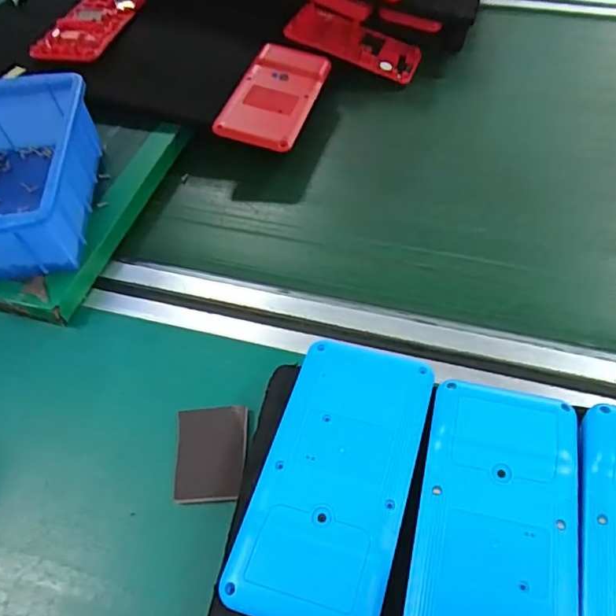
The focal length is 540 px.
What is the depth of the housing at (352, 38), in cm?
48.7
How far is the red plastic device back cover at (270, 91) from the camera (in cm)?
43.1
